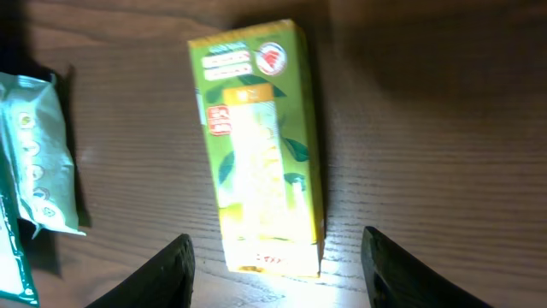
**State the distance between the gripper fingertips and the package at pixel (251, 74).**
3.3 in

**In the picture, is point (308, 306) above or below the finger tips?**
below

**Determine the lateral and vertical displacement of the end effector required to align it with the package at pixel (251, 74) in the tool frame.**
left 0.4 in, up 2.0 in

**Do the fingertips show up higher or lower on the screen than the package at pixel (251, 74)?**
lower

